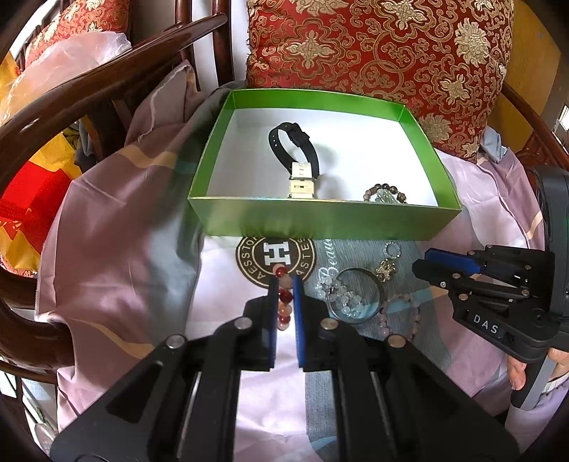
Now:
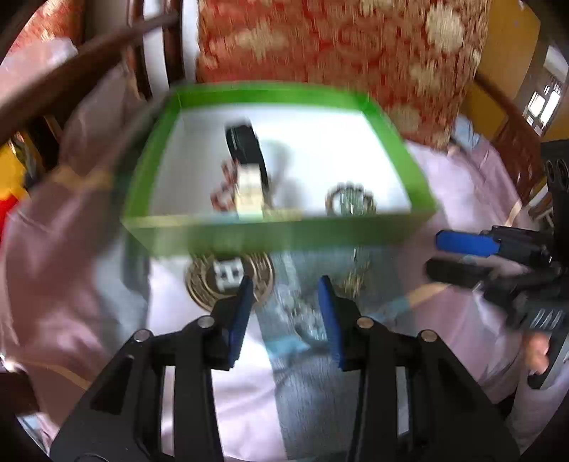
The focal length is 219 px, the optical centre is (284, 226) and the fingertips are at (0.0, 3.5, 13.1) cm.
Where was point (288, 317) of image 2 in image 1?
[326, 294]
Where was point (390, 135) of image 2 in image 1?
[423, 143]
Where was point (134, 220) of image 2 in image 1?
[193, 198]
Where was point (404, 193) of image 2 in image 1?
[433, 197]
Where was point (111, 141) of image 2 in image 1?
[174, 128]
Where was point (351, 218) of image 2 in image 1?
[384, 213]
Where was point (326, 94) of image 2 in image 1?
[366, 102]
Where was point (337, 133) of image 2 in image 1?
[375, 139]
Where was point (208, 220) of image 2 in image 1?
[261, 203]
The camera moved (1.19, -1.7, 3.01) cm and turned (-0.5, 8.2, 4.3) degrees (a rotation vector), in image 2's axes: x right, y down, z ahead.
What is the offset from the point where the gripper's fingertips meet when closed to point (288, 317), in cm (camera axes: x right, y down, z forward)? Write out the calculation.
In image 1: (326, 294)
Lens distortion: too large to triangulate
Depth ≈ 18.3 cm
Right of the camera ≈ 0.3 cm
Down from the camera ≈ 8.0 cm
From the fingertips = (right, down, depth) - fingertips = (0.3, 8.0, 18.3) - (0.0, 3.5, 13.1) = (0.3, 4.5, 5.2) cm
Would closing now pinch that exact spot? no
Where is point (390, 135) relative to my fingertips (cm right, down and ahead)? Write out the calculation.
In image 1: (423, 143)
Lens distortion: too large to triangulate
Depth ≈ 23.9 cm
Right of the camera ≈ 13.5 cm
Down from the camera ≈ -11.6 cm
From the fingertips = (right, down, depth) - fingertips = (13.5, -11.6, 23.9) - (0.0, 3.5, 13.1) = (13.5, -15.1, 10.8) cm
Would closing now pinch that exact spot? no
